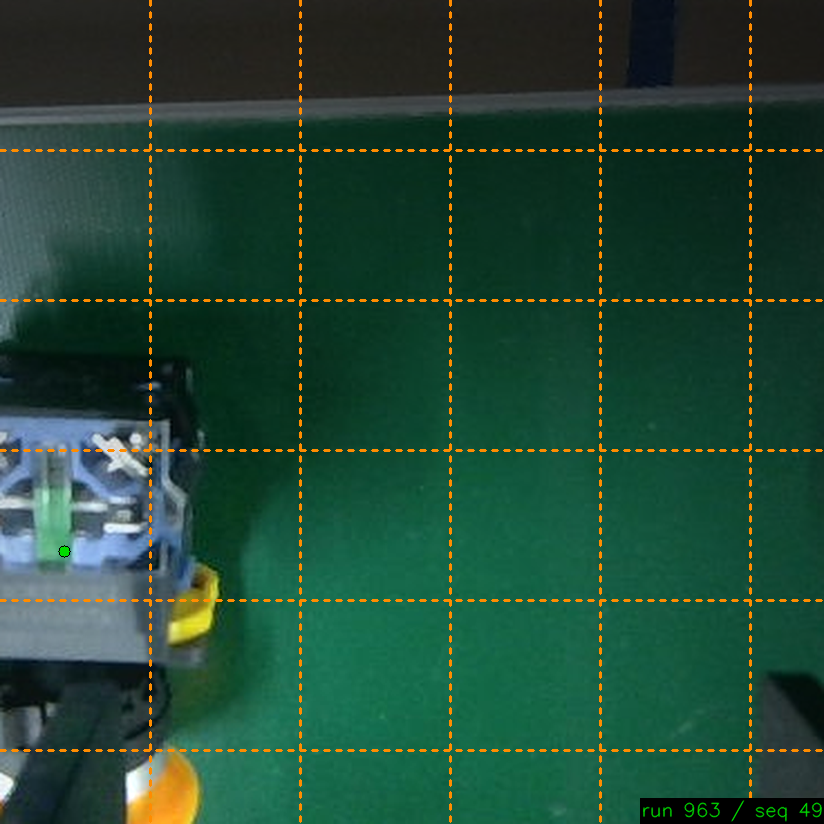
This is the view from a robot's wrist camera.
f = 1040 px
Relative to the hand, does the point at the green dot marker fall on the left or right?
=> left
